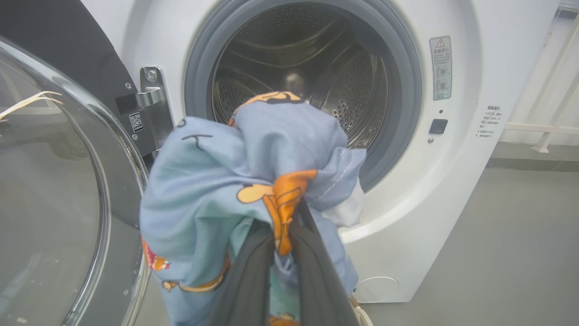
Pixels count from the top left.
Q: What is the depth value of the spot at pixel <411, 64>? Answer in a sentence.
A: In this image, the depth of the spot at pixel <411, 64> is roughly 27.7 cm.
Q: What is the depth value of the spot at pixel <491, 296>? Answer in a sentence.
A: In this image, the depth of the spot at pixel <491, 296> is roughly 52.6 cm.
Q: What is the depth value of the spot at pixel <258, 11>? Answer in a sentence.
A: In this image, the depth of the spot at pixel <258, 11> is roughly 24.5 cm.
